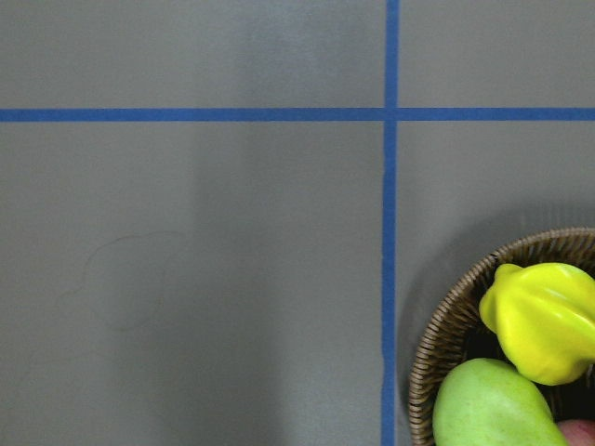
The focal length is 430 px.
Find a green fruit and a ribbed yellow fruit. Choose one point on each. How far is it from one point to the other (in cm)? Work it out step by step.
Green fruit: pixel (488, 409), depth ≈ 24.8 cm
Ribbed yellow fruit: pixel (544, 321), depth ≈ 25.2 cm
Difference in the image plane ≈ 6.1 cm
Depth difference = 25.2 - 24.8 = 0.4 cm
Straight-line distance = sqrt(difference in the image plane^2 + depth difference^2) = sqrt(6.1^2 + 0.4^2) = 6.1 cm
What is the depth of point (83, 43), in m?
0.33
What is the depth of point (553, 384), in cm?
26.1
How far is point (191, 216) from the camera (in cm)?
32.4
